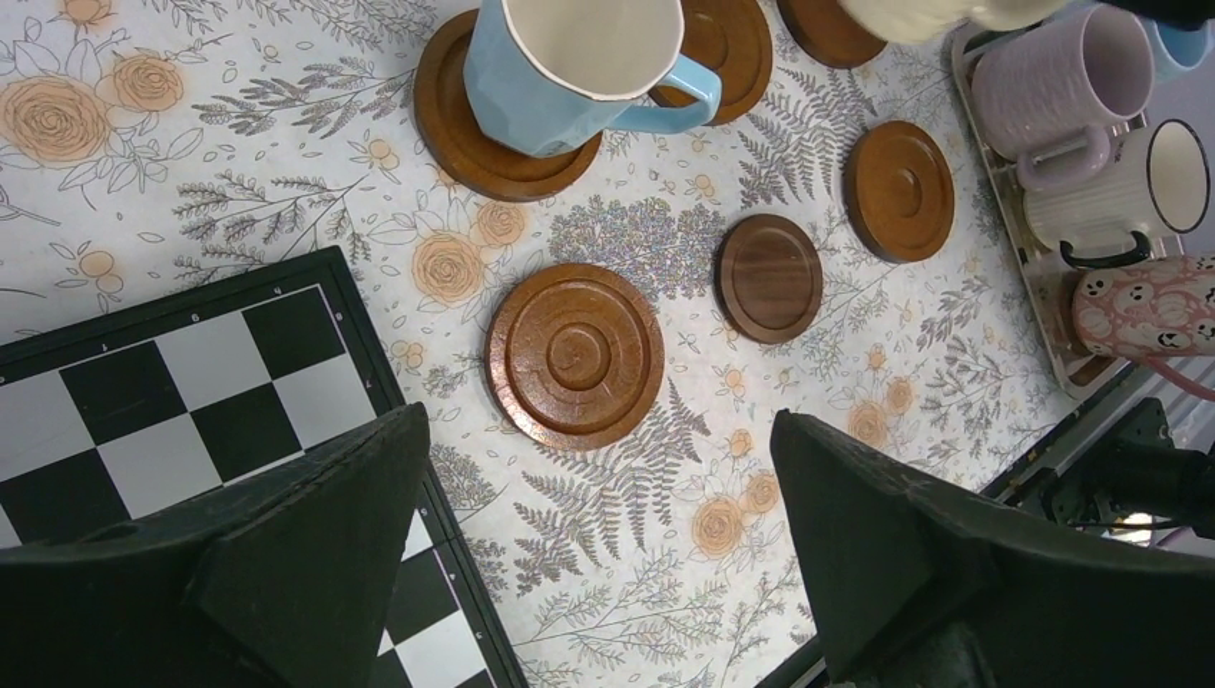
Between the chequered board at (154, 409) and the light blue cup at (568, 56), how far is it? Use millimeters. Around 254 millimeters, point to point.
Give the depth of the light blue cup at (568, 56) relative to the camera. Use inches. Maybe 12.3 inches.
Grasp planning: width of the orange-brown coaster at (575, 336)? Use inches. Around 4.3 inches across.
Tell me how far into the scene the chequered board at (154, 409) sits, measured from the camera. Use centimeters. Approximately 26.7 centimeters.
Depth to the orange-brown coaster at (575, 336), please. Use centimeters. It's roughly 36.4 centimeters from the lens.
